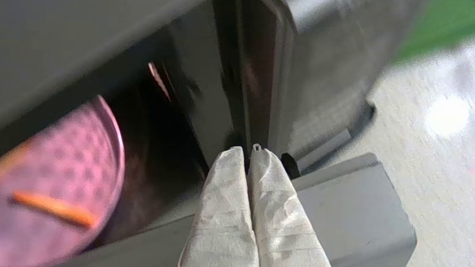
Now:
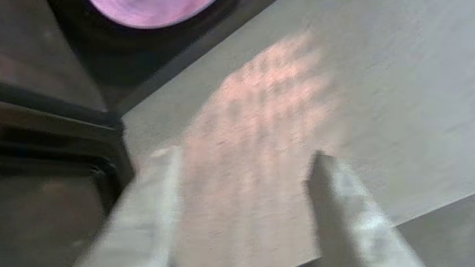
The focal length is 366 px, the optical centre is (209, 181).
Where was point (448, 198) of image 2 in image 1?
out of view
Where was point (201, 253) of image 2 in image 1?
out of view
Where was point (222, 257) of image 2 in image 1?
out of view
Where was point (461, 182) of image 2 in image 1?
out of view
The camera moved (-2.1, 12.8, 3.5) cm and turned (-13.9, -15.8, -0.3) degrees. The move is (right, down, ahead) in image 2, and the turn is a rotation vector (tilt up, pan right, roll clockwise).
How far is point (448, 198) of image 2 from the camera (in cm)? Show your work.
Same point in image 1: out of view, so can't triangulate
Depth by eye ≈ 32.0 cm
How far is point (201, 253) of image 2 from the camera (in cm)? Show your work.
Same point in image 1: out of view, so can't triangulate
Depth by eye ≈ 40.4 cm
